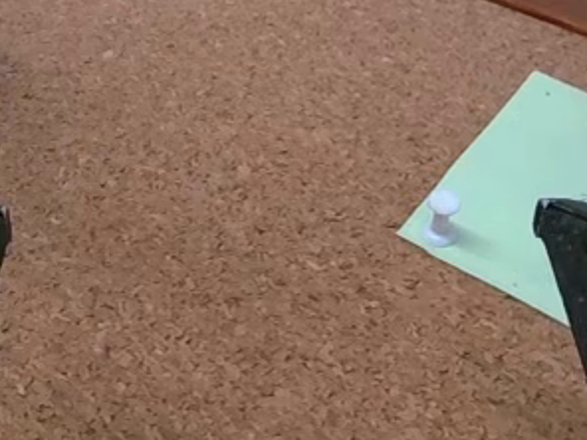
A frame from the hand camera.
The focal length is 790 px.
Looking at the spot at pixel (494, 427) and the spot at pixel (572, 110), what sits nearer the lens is the spot at pixel (494, 427).
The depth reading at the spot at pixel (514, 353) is 16.0cm.
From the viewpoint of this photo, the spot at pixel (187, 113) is 20.3cm away.
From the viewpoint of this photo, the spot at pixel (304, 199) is 18.4cm away.
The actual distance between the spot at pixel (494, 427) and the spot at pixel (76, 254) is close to 9.1cm.
